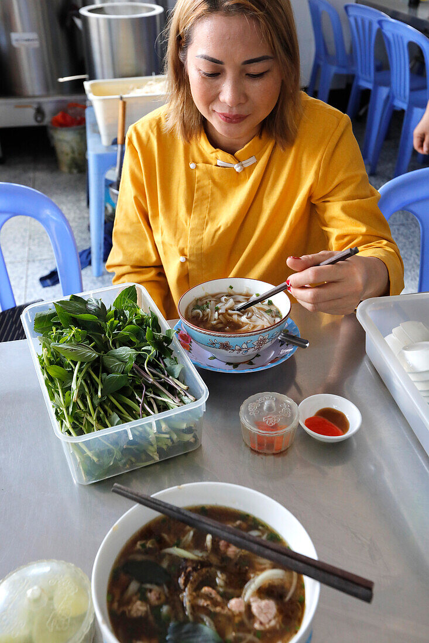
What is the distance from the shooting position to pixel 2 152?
4.96 meters

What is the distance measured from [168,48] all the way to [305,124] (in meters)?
0.41

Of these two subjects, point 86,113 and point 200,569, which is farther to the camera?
point 86,113

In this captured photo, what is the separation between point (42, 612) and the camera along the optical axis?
0.61 meters

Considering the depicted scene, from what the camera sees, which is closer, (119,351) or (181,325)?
(119,351)

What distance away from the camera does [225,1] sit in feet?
3.84

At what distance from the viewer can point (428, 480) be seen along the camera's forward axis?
0.89 metres

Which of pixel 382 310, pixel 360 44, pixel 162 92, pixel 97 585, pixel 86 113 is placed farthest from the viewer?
pixel 360 44

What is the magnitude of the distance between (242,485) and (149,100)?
92.4 inches

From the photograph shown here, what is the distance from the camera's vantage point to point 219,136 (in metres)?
1.50

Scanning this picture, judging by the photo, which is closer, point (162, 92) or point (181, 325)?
point (181, 325)

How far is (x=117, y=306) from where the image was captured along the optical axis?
1114 mm

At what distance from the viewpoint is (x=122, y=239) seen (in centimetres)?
157

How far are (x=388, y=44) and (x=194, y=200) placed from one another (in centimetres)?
328

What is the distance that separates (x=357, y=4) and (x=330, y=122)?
3594 mm

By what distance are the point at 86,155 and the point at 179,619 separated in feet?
14.2

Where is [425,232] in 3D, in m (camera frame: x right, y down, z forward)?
(0.67, -0.28, 1.71)

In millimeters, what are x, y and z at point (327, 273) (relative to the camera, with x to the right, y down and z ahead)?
(235, -100, 1112)

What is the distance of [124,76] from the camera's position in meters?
3.44

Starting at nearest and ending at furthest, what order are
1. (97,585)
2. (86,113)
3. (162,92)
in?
(97,585), (162,92), (86,113)

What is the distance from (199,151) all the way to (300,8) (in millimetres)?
4321

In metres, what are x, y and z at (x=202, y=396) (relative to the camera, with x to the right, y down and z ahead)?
(-0.02, 0.13, 0.91)

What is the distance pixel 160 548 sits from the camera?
0.68m
